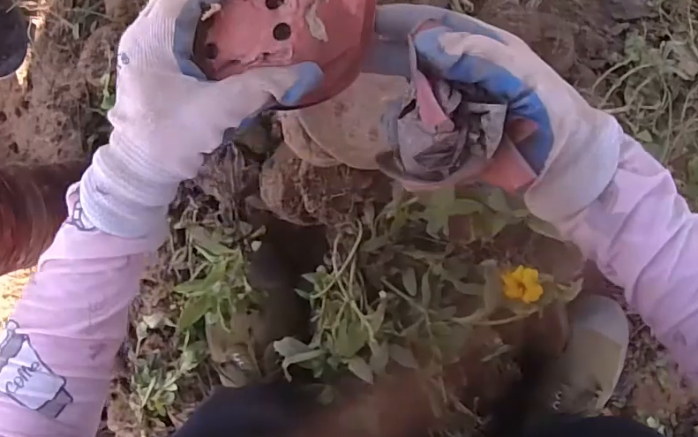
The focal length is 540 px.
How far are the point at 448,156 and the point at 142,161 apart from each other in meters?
0.154

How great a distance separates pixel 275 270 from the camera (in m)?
0.514

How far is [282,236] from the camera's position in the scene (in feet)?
1.771

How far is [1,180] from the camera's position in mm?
399

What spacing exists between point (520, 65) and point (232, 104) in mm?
142

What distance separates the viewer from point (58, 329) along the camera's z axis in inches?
10.52

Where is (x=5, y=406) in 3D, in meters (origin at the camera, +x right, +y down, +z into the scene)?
(-0.197, 0.106, 0.252)

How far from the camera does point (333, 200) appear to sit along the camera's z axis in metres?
0.414

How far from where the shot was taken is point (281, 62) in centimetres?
26.1

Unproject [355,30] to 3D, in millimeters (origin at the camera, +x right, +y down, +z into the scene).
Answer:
(4, -103, 285)

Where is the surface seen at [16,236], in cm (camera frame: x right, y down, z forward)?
(-28.4, 1.3, 40.1)

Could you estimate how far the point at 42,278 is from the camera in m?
0.270

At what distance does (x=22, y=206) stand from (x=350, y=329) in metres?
0.305

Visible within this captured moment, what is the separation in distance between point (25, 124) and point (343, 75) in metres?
0.474

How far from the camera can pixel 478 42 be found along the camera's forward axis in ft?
0.803

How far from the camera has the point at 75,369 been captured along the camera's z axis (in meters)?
0.274
